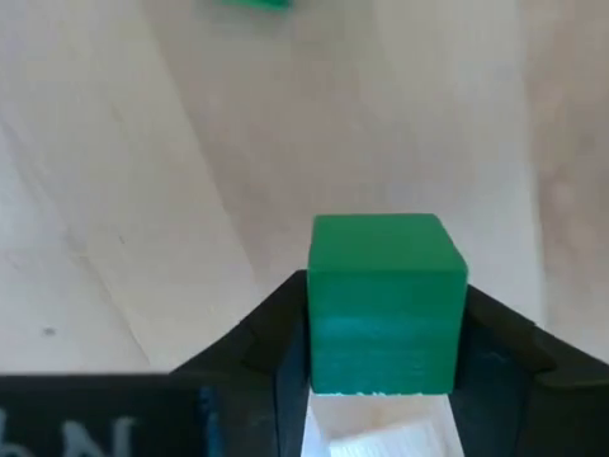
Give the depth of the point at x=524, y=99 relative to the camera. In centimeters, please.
11.7 centimeters
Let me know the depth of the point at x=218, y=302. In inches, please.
5.6 inches
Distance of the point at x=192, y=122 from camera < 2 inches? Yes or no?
no
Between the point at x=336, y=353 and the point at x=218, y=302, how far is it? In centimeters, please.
7.1 centimeters
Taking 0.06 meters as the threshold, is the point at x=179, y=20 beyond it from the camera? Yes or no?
yes
